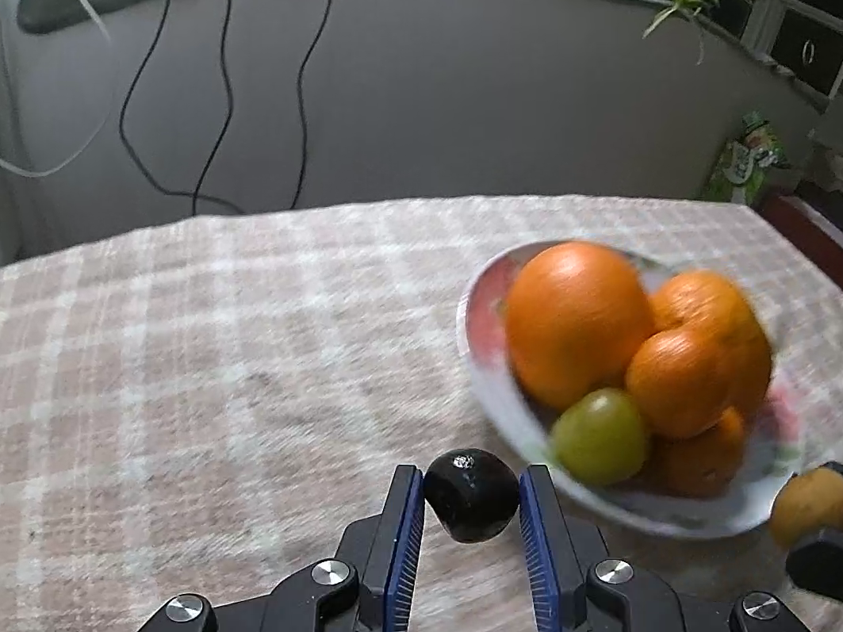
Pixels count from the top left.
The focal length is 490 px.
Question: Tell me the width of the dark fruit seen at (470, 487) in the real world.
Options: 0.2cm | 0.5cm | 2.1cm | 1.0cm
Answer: 2.1cm

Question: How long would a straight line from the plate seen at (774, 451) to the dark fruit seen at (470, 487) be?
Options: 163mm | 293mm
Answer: 163mm

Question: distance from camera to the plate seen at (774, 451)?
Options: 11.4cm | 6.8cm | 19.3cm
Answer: 19.3cm

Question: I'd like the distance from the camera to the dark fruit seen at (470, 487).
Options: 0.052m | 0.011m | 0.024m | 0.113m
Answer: 0.113m

